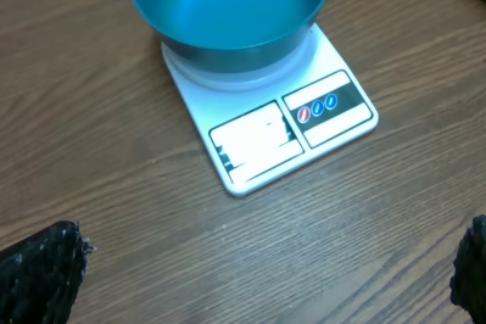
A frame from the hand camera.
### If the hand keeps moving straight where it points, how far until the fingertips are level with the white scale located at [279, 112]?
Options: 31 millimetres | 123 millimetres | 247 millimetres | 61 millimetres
247 millimetres

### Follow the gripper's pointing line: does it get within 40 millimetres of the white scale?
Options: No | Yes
No

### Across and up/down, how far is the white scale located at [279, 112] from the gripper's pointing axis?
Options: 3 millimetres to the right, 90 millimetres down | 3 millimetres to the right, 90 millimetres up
3 millimetres to the right, 90 millimetres down

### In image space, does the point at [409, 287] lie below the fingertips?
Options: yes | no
yes

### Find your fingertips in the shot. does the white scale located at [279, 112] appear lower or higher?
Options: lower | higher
higher

